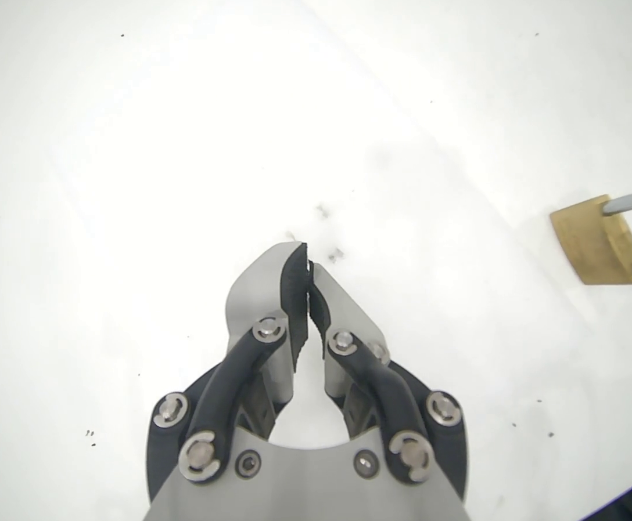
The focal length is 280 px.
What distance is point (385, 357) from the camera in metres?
0.09

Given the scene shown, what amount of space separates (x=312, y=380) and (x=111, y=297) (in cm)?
13.9

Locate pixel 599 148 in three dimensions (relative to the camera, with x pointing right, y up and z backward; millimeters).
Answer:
(166, 66, -152)

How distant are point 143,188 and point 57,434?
18.0cm

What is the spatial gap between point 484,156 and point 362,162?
70 millimetres

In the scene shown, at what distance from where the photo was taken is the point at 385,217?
161mm

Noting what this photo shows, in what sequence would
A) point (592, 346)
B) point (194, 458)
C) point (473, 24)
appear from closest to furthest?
1. point (194, 458)
2. point (592, 346)
3. point (473, 24)

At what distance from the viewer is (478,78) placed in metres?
0.16

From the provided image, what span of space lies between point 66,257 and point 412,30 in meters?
0.27

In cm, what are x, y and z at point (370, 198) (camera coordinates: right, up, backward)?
(3.2, 3.6, -16.2)

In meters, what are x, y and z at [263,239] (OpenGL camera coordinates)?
(-0.031, 0.013, -0.167)

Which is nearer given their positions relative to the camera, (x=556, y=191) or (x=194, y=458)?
(x=194, y=458)

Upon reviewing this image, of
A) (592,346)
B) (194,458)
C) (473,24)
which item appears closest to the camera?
(194,458)

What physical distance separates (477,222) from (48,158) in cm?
28.9

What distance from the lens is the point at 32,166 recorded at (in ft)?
0.62

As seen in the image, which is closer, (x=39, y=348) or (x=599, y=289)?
(x=599, y=289)

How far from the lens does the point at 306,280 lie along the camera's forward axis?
12.7 centimetres

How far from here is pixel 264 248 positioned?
0.545 ft

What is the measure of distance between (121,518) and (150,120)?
10.42 inches

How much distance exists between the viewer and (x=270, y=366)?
8.5 cm

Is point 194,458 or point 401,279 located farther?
point 401,279

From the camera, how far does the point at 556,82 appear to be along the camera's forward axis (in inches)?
6.21

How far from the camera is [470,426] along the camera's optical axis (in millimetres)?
146
